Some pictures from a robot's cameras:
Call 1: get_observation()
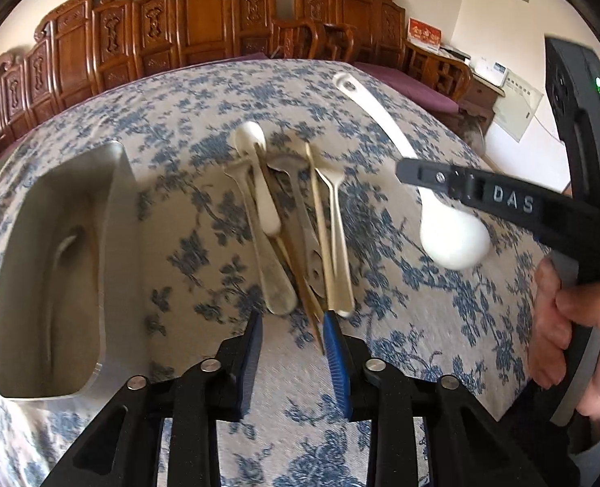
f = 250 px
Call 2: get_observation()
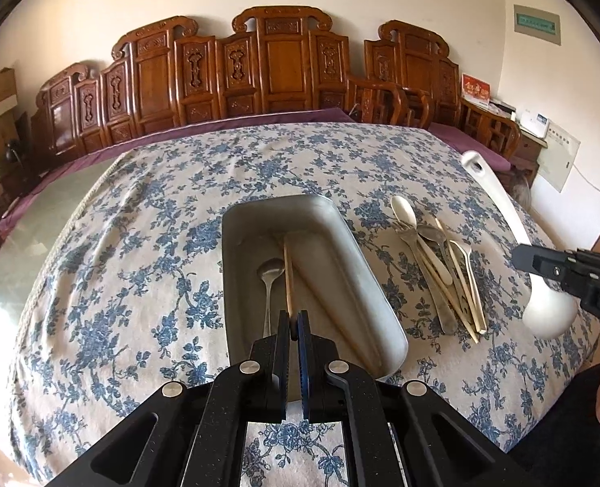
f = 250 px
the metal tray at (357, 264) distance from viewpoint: 224 millimetres
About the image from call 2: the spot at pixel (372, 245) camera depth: 302 millimetres
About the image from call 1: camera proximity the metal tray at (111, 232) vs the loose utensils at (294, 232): the metal tray
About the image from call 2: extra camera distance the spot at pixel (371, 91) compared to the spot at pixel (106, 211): 555 millimetres
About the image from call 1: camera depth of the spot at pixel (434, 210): 148 millimetres
